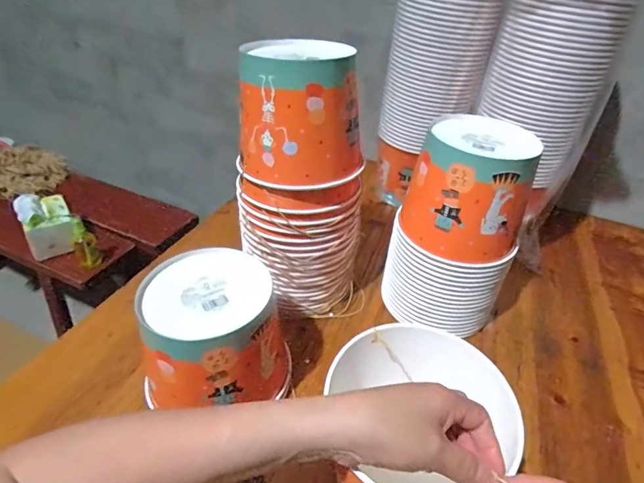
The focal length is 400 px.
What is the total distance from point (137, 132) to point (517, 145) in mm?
1257

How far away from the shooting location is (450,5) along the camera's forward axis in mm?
574

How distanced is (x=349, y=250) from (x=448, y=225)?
0.478 ft

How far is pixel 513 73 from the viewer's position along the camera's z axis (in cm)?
58.8

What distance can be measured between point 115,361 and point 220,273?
0.20 meters

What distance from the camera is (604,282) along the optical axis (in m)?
0.66

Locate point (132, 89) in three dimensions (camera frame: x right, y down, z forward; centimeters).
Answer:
(-57.4, -46.5, 124.2)

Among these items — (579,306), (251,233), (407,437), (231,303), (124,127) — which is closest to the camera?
(407,437)

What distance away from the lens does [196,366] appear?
1.233 feet

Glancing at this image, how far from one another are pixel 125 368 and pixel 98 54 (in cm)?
98.7

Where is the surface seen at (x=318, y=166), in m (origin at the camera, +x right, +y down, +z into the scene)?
(-0.003, -0.084, 0.444)

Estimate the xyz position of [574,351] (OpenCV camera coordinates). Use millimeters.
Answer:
(352, 153, 533)

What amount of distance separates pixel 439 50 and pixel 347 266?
0.38m

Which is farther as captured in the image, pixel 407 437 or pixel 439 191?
pixel 439 191

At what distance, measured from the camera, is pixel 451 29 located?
0.59m

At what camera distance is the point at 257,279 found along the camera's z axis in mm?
420

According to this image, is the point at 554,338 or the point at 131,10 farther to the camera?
the point at 131,10

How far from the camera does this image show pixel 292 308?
0.57 meters

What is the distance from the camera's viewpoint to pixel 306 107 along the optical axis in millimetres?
411

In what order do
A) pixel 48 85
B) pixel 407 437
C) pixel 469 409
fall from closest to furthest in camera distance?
pixel 407 437 → pixel 469 409 → pixel 48 85

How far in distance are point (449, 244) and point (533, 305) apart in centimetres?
24.9

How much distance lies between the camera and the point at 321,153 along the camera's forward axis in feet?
1.44

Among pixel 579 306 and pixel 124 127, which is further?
pixel 124 127
